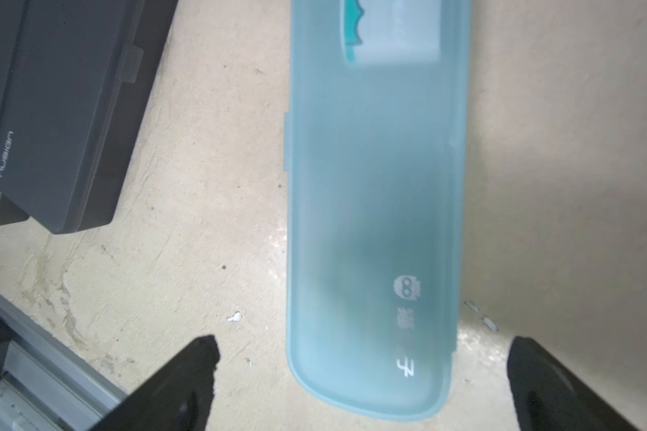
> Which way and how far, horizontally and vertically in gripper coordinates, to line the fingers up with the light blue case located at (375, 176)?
Right by 5 mm and up by 32 mm.
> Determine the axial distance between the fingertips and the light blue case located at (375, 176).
Around 56 mm.
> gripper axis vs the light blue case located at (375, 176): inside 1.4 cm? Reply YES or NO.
NO.
